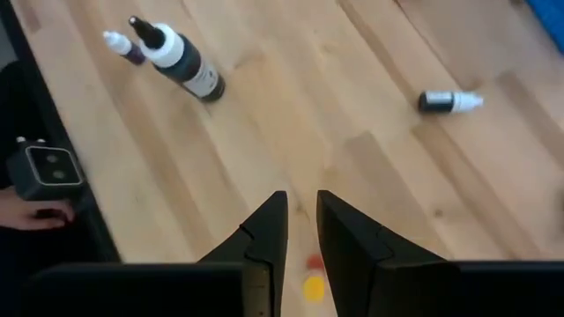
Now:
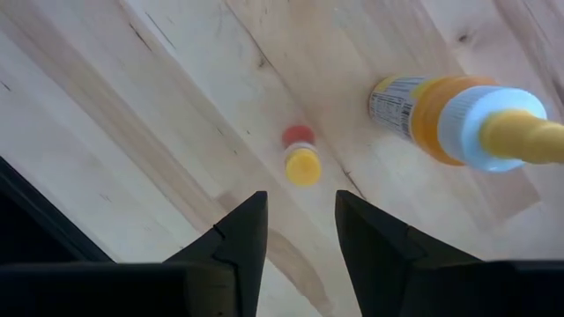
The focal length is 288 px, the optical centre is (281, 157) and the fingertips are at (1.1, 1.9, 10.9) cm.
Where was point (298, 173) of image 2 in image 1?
[310, 291]
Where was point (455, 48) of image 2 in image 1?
[433, 220]
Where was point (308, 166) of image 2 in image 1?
[317, 287]
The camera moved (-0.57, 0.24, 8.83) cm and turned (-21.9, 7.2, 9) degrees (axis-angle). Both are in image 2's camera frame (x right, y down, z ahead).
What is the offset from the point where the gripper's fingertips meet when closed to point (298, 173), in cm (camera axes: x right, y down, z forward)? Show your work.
Match in image 1: (310, 291)
Lens distortion: small
Without the rotation = (310, 291) rotated by (21.9, -7.2, -9) degrees = (283, 169)
Parallax in x = 283 - 298 = -15 px
Pixels from centre = 283 - 281 = 2 px
Depth = (focal length · move right - pixels from centre · move ahead) / parallax = (288 · (-0.57) - 2 · 8.83) / (-15) = (-164.16 - 17.66) / (-15) = -181.82 / (-15) = 12.1 cm
Right of the camera = (x - centre x) · depth / focal length = (298 - 281) · 12.1 / 288 = 0.7 cm
Down from the camera = (y - centre y) · depth / focal length = (173 - 157) · 12.1 / 288 = 0.7 cm
From the fingertips = (right, down, depth) - fingertips = (0.7, 0.7, 12.1) - (1.1, 1.9, 10.9) = (-0.4, -1.2, 1.2) cm
Between the fingers? no
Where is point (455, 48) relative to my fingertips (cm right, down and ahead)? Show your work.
Match in image 1: (433, 220)
Lens distortion: small
Without the rotation = (433, 220) rotated by (21.9, -7.2, -9) degrees = (389, 88)
Parallax in x = 389 - 455 = -66 px
Pixels from centre = 389 - 281 = 108 px
Depth = (focal length · move right - pixels from centre · move ahead) / parallax = (288 · (-0.57) - 108 · 8.83) / (-66) = (-164.16 - 953.64) / (-66) = -1117.8 / (-66) = 16.9 cm
Right of the camera = (x - centre x) · depth / focal length = (455 - 281) · 16.9 / 288 = 10.2 cm
Down from the camera = (y - centre y) · depth / focal length = (48 - 157) · 16.9 / 288 = -6.4 cm
From the fingertips = (right, down, depth) - fingertips = (10.2, -6.4, 16.9) - (1.1, 1.9, 10.9) = (9.1, -8.3, 6.0) cm
Between the fingers? no
